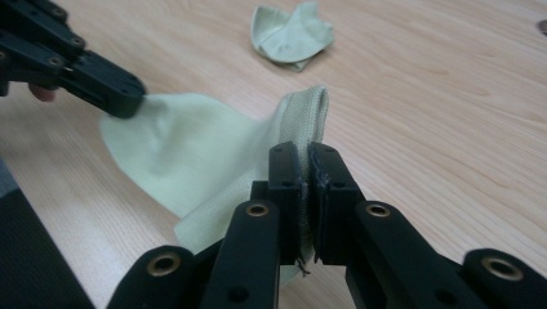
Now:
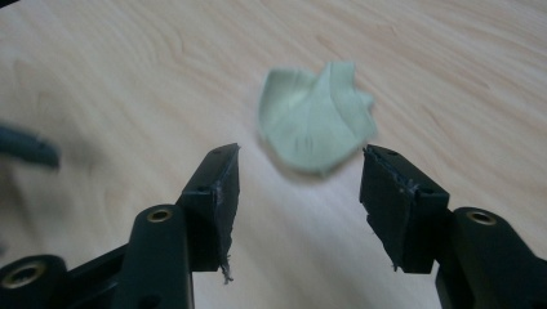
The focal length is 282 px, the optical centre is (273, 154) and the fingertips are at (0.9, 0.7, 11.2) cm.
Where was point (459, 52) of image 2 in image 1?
[390, 3]
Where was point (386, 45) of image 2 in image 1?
out of view
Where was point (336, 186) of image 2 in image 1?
[308, 75]
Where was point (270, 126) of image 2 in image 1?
[260, 42]
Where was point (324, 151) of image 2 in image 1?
[298, 51]
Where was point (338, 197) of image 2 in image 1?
[311, 81]
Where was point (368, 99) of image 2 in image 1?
[327, 24]
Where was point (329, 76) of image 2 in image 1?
[300, 10]
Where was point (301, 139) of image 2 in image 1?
[283, 46]
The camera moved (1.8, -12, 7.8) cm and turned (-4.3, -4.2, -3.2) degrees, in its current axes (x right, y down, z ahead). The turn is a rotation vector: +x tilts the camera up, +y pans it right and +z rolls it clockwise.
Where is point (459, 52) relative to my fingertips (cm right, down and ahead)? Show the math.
Match in image 1: (390, 3)
Lens distortion: small
Without the rotation = (390, 3) rotated by (4.3, 4.2, 3.2) degrees = (431, -24)
Shift in y = -24 - 52 = -76 px
Pixels from centre = -24 - 154 = -178 px
Depth = (focal length * move down - pixels from centre * move ahead) / shift = (282 * (-12) - (-178) * 7.8) / (-76) = (-3384 - (-1388.4)) / (-76) = -1995.6 / (-76) = 26.3 cm
Right of the camera ≈ 17.7 cm
Down from the camera ≈ -9.6 cm
From the fingertips = (right, down, depth) - fingertips = (17.7, -9.6, 26.3) - (0.9, 0.7, 11.2) = (16.8, -10.3, 15.1) cm
Would closing now pinch that exact spot? no
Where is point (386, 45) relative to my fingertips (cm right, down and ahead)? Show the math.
Match in image 1: out of view, so can't triangulate
Depth ≈ 26.5 cm
Right of the camera ≈ 10.8 cm
Down from the camera ≈ -10.3 cm
From the fingertips = (right, down, depth) - fingertips = (10.8, -10.3, 26.5) - (0.9, 0.7, 11.2) = (9.9, -11.0, 15.3) cm
Would closing now pinch that exact spot? no
